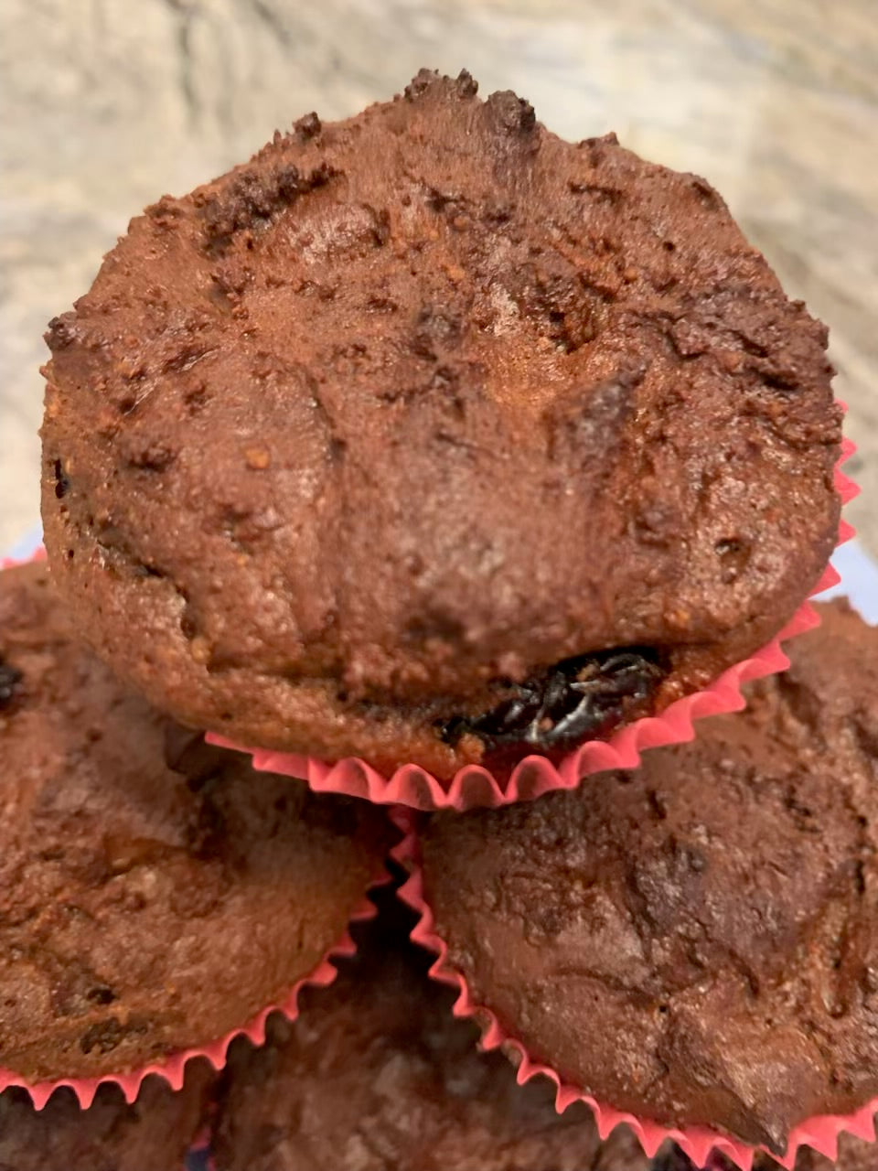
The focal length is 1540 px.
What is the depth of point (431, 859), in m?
0.17
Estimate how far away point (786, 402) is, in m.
0.15
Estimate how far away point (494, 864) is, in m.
0.16
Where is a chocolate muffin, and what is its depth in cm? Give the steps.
Pixel: (434, 440)
Opposite edges: (48, 464), (839, 411)
Apparent size = sqrt((839 - 48)**2 + (464 - 411)**2) = 793 px
Physical size ~ 7.3 cm
Distance = focal length * physical size / apparent size = 1540 * 7.3 / 793 = 14.2 cm
